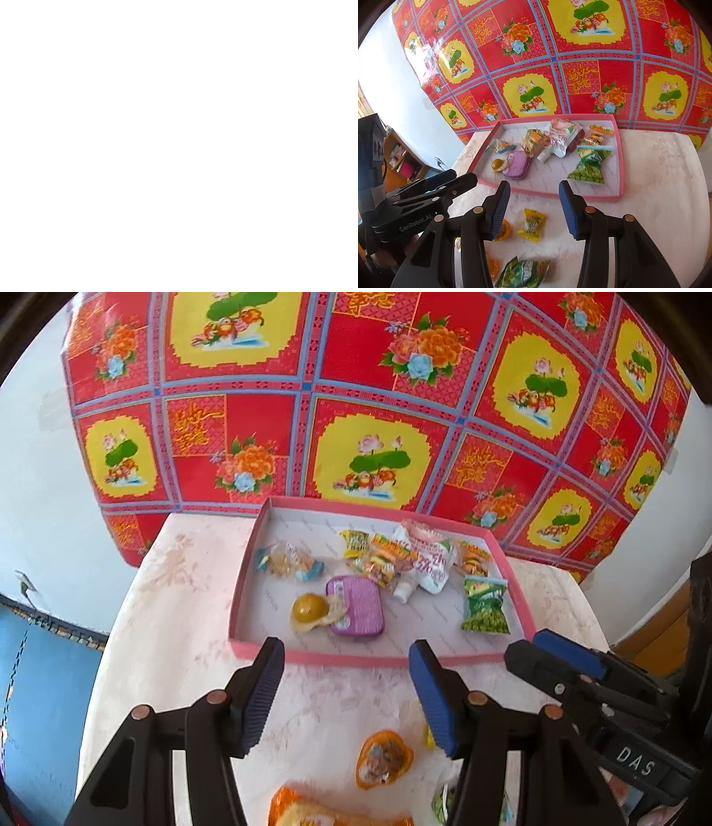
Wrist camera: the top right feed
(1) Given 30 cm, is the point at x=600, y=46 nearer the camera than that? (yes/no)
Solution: yes
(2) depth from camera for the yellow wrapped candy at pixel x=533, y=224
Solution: 16.8 cm
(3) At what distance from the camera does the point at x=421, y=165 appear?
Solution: 136.4 cm
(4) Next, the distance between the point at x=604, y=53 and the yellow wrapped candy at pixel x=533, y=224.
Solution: 28.2 cm
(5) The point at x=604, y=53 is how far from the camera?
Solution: 15.7 cm
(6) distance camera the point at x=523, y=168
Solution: 23.8 cm
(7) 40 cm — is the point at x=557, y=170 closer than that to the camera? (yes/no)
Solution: yes
